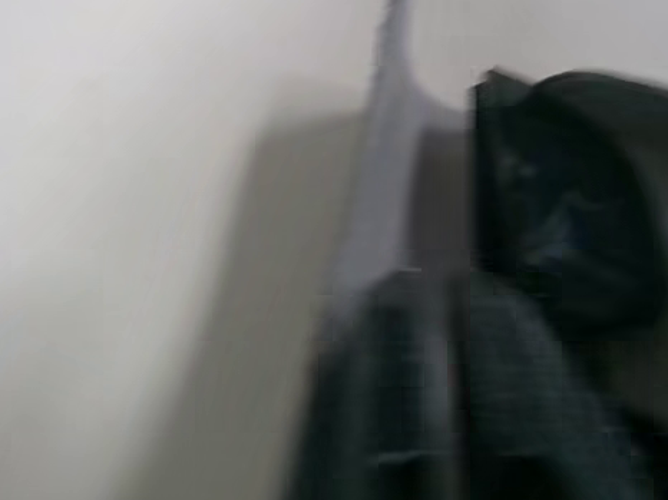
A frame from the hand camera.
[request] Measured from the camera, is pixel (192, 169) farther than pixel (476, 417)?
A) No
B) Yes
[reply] B) Yes
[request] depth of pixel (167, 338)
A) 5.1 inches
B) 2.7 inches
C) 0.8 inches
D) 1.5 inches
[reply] A) 5.1 inches
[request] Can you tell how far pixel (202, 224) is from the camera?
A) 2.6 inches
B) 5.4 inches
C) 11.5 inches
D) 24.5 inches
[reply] B) 5.4 inches
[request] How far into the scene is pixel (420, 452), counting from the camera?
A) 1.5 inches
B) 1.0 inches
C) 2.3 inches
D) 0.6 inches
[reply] C) 2.3 inches
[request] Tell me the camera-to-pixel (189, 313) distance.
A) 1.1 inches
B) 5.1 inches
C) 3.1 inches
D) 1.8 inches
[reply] B) 5.1 inches
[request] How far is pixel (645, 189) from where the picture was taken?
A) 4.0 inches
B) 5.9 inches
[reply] A) 4.0 inches
